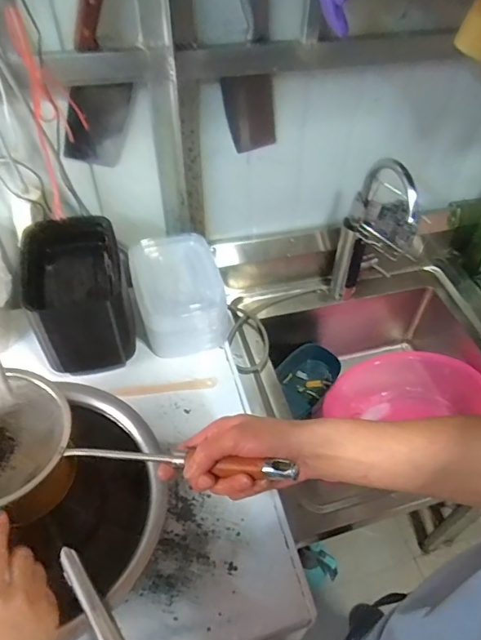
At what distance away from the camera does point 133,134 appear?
0.80 m

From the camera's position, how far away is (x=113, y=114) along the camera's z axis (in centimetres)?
76.8

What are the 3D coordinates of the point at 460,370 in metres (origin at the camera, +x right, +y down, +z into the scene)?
(0.506, 0.116, 1.070)

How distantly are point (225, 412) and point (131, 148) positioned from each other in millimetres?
460

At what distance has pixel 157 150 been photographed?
83.1cm

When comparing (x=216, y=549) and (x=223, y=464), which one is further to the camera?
(x=216, y=549)

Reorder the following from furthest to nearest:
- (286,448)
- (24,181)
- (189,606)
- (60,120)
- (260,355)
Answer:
(260,355) → (24,181) → (60,120) → (189,606) → (286,448)

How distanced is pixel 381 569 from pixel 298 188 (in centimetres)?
112.7

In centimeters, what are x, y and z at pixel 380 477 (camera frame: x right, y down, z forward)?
(13.2, 14.9, 43.9)

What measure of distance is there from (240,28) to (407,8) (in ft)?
0.78

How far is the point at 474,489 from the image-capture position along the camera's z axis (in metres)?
0.42

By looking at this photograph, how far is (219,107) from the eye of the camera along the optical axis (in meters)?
0.80

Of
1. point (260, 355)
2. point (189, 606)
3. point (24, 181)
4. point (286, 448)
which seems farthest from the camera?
point (260, 355)

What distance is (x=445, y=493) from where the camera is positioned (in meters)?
0.43

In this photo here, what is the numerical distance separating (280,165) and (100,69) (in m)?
0.34

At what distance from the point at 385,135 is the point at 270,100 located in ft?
0.82

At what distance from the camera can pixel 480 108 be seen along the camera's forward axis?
0.90m

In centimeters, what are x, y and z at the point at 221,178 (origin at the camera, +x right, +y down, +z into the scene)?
(-3.2, -25.7, 90.5)

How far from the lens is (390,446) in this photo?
0.44m

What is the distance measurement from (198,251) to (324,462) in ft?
1.77

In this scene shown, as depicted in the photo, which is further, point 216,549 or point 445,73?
point 445,73

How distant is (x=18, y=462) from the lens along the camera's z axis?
0.55 m

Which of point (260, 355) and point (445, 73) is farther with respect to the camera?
point (260, 355)
